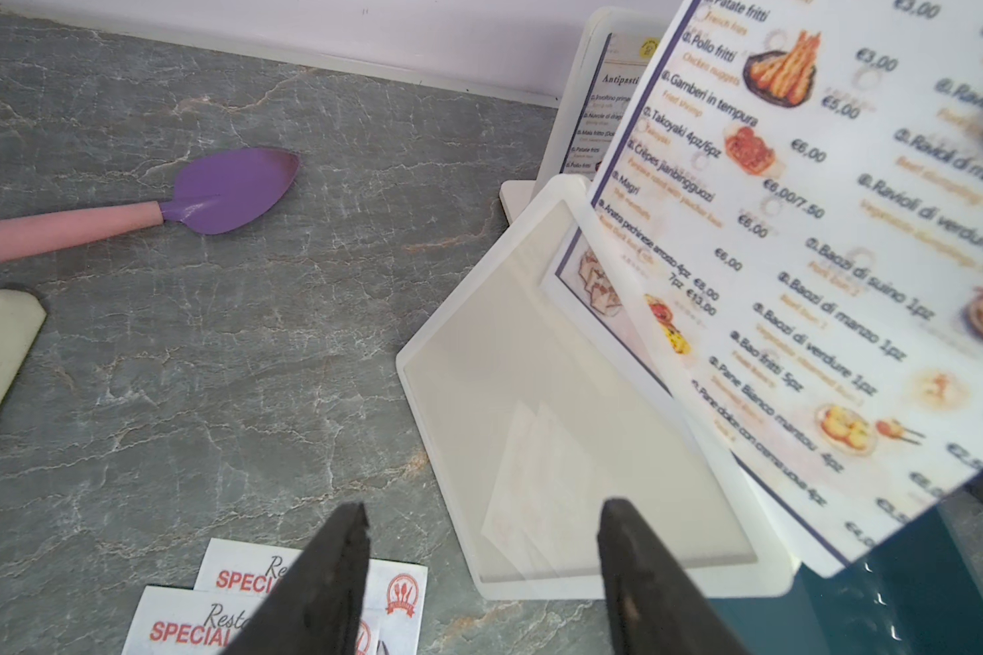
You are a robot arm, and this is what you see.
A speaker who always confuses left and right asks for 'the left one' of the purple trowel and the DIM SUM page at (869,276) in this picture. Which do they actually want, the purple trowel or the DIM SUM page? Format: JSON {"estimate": "the DIM SUM page"}
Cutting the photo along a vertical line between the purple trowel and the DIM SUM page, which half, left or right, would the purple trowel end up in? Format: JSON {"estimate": "left"}
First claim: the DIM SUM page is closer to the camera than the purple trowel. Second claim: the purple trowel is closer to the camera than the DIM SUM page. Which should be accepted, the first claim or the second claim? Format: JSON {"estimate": "the first claim"}
